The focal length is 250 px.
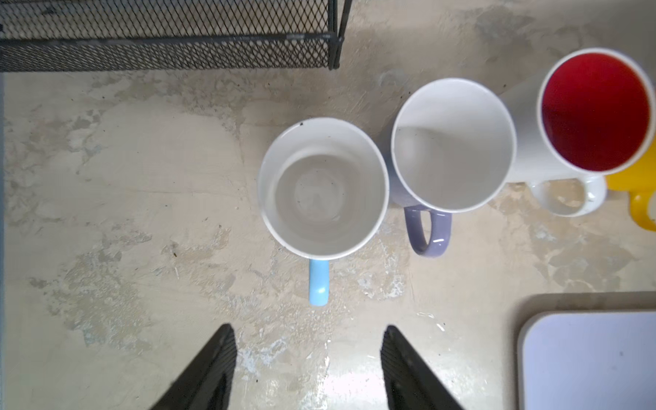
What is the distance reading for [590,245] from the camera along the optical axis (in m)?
0.27

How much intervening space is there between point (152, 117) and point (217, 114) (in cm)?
7.0

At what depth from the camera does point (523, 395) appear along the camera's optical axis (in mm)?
261

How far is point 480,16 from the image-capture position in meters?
0.27

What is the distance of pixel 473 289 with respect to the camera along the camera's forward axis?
0.27 meters

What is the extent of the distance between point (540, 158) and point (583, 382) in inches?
9.07

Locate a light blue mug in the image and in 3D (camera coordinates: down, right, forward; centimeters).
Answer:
(322, 188), at (-1.6, -0.7, 25.7)

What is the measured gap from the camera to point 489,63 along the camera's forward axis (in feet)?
0.88

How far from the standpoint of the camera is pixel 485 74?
26.8cm

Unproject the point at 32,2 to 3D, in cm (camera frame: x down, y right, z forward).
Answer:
(-20.7, -32.2, 23.9)

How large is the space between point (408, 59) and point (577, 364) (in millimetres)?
334

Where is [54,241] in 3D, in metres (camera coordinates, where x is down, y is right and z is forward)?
(0.036, -0.291, 0.242)

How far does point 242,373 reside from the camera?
25.3 centimetres

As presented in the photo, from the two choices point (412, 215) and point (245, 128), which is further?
point (245, 128)

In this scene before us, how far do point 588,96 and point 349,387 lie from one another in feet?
1.06

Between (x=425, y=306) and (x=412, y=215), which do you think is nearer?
(x=412, y=215)

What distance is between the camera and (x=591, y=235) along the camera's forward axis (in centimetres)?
27.4
